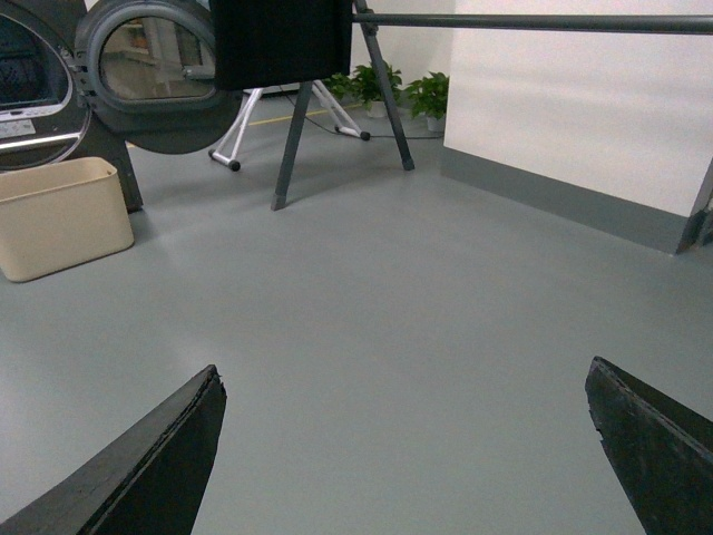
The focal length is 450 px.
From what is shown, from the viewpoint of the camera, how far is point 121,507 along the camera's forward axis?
64 mm

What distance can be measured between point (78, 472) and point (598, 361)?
10.2 centimetres

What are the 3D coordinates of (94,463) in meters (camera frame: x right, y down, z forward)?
(-0.042, 0.031, 0.071)

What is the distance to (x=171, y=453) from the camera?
7.6 centimetres

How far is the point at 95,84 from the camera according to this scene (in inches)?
47.31

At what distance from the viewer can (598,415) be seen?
9.6 centimetres

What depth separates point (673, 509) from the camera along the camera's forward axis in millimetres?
76

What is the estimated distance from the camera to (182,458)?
8.0cm

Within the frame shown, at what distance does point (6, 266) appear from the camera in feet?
3.614

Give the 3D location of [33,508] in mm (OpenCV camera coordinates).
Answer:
(-45, 33, 62)

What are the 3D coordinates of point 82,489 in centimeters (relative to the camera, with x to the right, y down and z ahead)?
(-4.0, 3.2, 6.4)

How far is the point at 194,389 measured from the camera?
0.286ft

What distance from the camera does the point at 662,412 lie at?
77 mm
